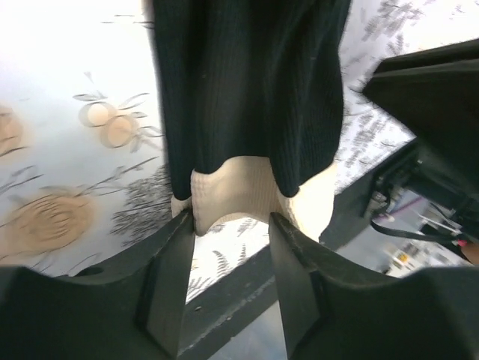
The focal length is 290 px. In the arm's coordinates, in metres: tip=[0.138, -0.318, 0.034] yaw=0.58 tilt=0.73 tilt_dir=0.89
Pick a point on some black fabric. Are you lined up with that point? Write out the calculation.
Black fabric: at (251, 85)
Where the gripper would land, going straight down: (227, 215)
Gap right in the image: about 0.013 m
Gap up in the image: about 0.064 m
Image right, in the arm's axes = (cos(yaw), sin(yaw)) = (cos(0.58), sin(0.58)) = (0.836, 0.548)
Image up, in the arm's axes = (-sin(yaw), cos(yaw)) = (-0.548, 0.836)
Move = gap right * image right + gap up * image up = 0.013 * (0.836, 0.548) + 0.064 * (-0.548, 0.836) = (-0.024, 0.061) m
Goal = tip + move = (0.138, -0.318) + (-0.024, 0.061) = (0.114, -0.257) m
Length of the move = sqrt((-0.024)^2 + 0.061^2) = 0.066 m
Lined up (within 0.02 m)? 0.066 >= 0.02, so no
